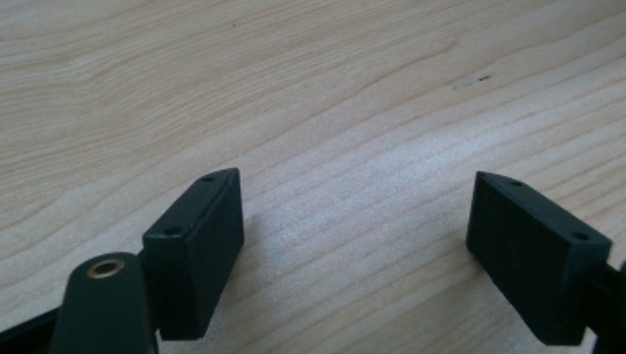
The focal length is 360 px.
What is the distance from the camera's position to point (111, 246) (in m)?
0.107

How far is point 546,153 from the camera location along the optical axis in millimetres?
119

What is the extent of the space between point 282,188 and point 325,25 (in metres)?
0.080

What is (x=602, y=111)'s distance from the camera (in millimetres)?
128

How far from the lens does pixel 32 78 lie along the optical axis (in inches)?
5.50

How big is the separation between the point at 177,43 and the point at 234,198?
0.093 m

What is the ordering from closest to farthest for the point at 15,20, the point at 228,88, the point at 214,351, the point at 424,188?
the point at 214,351 → the point at 424,188 → the point at 228,88 → the point at 15,20

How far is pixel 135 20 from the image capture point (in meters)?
0.155

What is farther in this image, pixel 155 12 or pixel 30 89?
pixel 155 12

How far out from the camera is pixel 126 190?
0.115 m

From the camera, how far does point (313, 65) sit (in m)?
0.141

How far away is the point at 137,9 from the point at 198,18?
29 mm

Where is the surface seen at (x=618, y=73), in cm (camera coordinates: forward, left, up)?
(13.7, -12.1, 4.1)

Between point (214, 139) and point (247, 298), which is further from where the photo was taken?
point (214, 139)

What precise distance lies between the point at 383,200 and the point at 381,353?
0.143 feet

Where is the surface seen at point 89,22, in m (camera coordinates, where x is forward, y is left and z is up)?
(0.155, 0.096, 0.067)

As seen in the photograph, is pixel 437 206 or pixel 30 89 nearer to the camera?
pixel 437 206

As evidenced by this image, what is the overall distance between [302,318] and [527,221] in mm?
60

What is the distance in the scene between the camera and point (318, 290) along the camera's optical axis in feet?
0.326

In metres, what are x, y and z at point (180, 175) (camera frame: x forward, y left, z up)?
(0.118, 0.043, 0.001)

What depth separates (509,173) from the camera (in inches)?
4.57

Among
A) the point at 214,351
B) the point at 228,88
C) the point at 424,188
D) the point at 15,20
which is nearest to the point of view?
the point at 214,351

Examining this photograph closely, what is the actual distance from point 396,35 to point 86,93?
0.124 m
